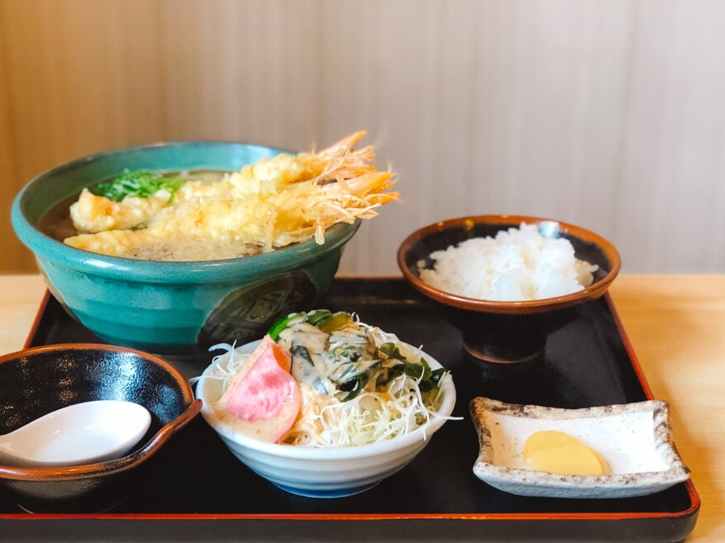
the tempura shrimp near (247, 204) len (mm)	212
the turquoise ceramic bowl near (171, 286) longest visible dimension (mm)	192
